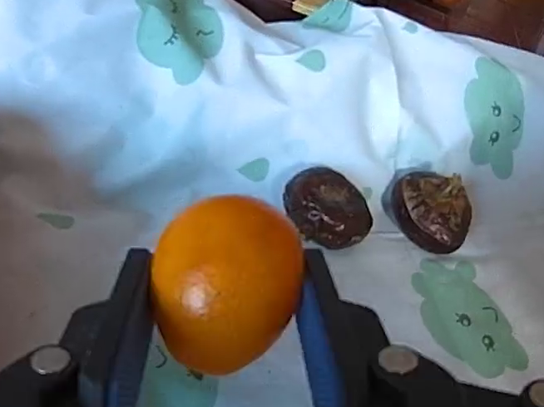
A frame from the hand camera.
What's the depth of the small yellow-brown round fruit at (x=227, y=263) in this frame, in centimetres? Return JSON.
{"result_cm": 10.2}
i wonder if the small yellow-brown round fruit at (x=227, y=263) is wider than 7 centimetres
Return JSON.
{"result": false}
